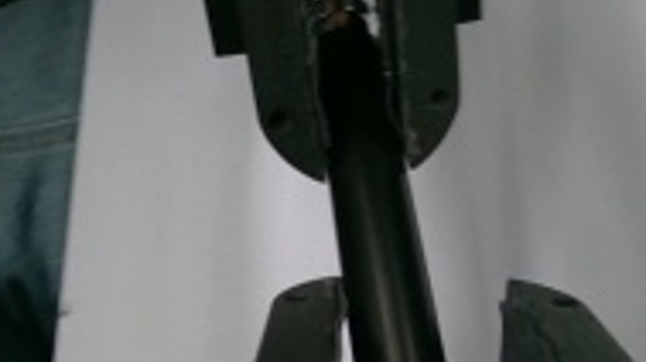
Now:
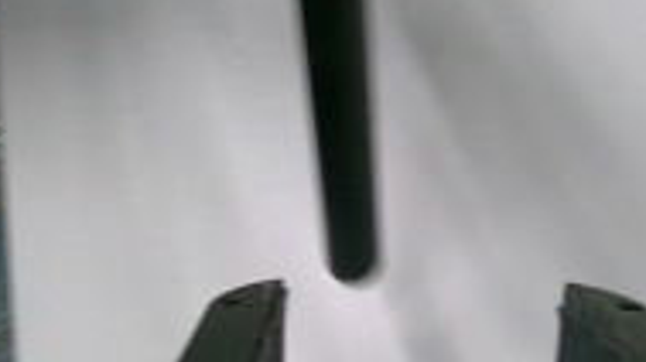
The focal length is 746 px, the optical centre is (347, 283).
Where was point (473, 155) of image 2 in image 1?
[560, 128]
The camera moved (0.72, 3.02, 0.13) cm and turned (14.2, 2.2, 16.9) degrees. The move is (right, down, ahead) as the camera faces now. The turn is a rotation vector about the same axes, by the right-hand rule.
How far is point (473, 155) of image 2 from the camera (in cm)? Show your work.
In image 1: (560, 128)
Lens distortion: small
Corrected for the turn = (560, 128) rotated by (-14.2, -2.2, -16.9) degrees = (498, 264)
Disparity in y = 264 − 155 = 109 px
Pixels from centre = 264 − 283 = -19 px
Depth = (focal length × move down − pixels from centre × move ahead) ÷ disparity = (746 × 3.02 − (-19) × 0.13) ÷ 109 = (2252.92 − (-2.47)) ÷ 109 = 2255.39 ÷ 109 = 20.7 cm
